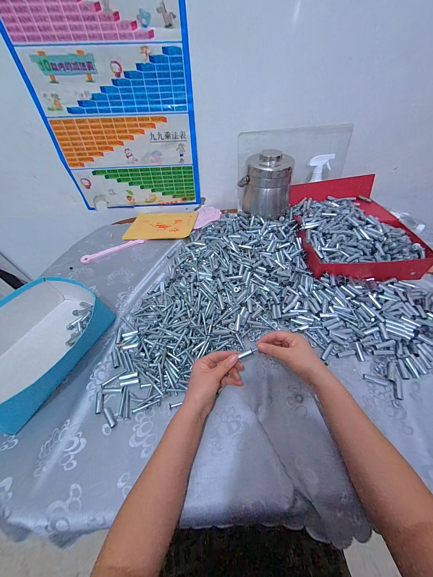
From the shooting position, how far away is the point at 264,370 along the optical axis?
0.440m

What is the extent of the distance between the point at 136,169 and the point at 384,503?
100.4cm

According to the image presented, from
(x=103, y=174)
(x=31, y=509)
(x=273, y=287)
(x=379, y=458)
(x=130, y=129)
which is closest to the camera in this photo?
(x=379, y=458)

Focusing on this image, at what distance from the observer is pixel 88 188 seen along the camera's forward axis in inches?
31.82

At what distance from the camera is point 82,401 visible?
16.51 inches

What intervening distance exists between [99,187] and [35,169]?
8.99 inches

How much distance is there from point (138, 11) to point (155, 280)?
660 millimetres

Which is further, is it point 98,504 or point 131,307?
point 131,307

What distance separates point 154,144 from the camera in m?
0.712

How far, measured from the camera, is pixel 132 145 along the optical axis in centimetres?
70.9

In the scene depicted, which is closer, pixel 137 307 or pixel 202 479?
pixel 202 479

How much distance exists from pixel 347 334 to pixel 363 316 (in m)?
0.062

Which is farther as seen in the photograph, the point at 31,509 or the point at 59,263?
the point at 59,263

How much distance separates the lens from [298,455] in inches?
13.73

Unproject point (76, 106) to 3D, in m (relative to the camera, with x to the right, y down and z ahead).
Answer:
(-0.421, -0.549, 0.637)

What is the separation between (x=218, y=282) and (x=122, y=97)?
0.623 meters

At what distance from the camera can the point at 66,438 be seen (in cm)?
37.9

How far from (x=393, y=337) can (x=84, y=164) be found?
1045 millimetres

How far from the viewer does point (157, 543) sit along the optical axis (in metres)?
0.265

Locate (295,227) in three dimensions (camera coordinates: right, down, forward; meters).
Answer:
(0.257, -0.199, 0.691)

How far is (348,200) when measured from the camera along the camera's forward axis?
0.732m

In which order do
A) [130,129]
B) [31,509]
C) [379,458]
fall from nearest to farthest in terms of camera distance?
1. [379,458]
2. [31,509]
3. [130,129]

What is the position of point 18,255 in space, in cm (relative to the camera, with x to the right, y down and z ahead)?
(-97.3, -16.3, 103.5)
